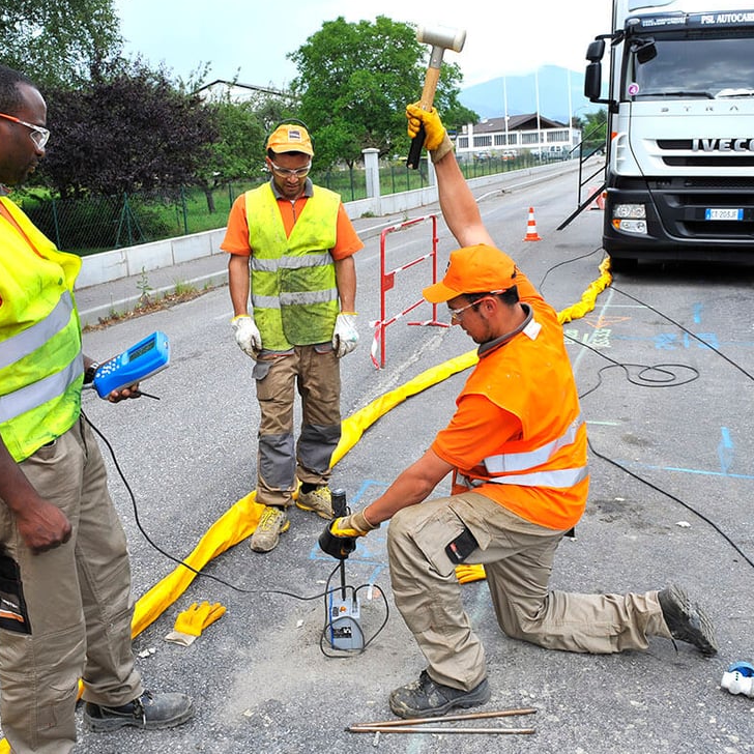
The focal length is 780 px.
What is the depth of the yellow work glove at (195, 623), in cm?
332.8
